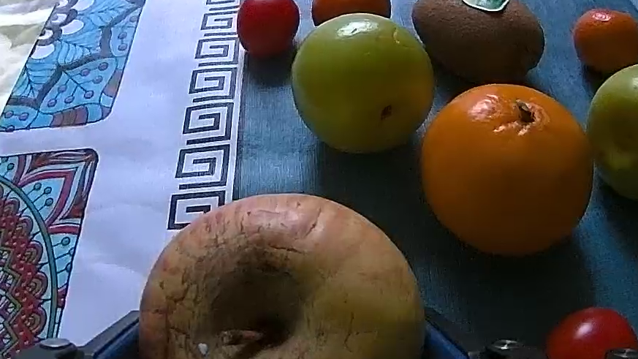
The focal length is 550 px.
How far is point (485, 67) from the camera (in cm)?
21.9
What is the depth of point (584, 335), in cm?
14.2
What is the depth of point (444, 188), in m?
0.169
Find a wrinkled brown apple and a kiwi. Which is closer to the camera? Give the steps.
Wrinkled brown apple: at (284, 317), depth ≈ 11.8 cm
Kiwi: at (483, 44), depth ≈ 21.4 cm
Compare the depths: 11.8 < 21.4
Answer: wrinkled brown apple
